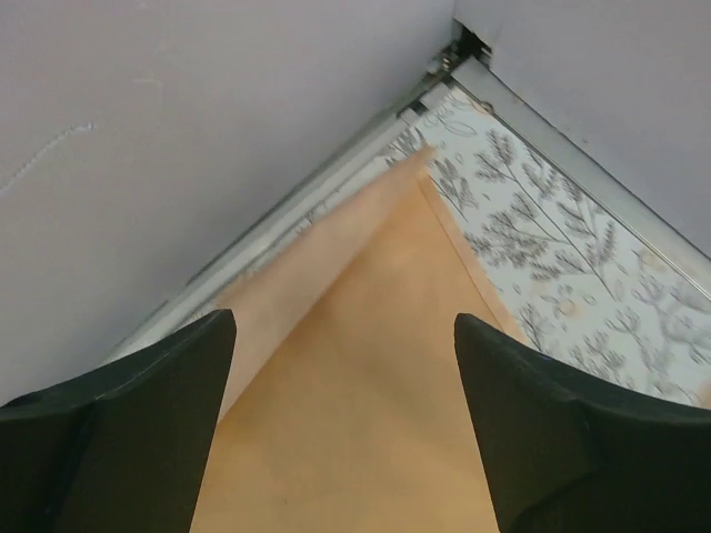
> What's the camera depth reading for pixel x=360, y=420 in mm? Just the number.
236
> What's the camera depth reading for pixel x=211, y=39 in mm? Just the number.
170
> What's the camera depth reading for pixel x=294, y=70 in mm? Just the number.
217
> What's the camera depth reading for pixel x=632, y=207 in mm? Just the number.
256
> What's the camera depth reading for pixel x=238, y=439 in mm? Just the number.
240
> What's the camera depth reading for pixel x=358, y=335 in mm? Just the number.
248
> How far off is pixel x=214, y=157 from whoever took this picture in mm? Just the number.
223
